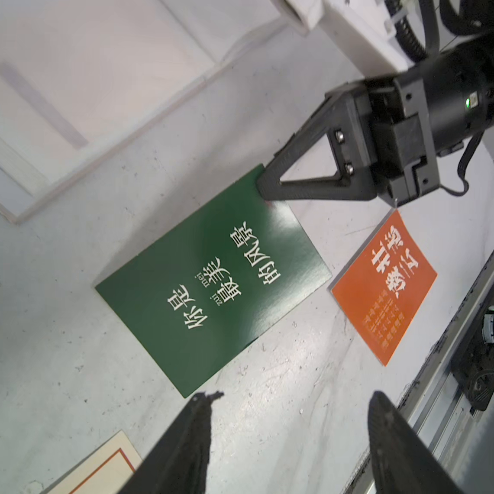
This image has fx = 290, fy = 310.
If this photo were rotated 180 degrees, would the orange card at column 380, row 289 end up to the left or right of the green card at column 201, row 293?

left

Which direction word would mislead someone about where the green card at column 201, row 293 is relative to the orange card at column 380, row 289, right or left?

right

Does the orange card at column 380, row 289 fail to be farther from the camera than the green card at column 201, row 293?

no

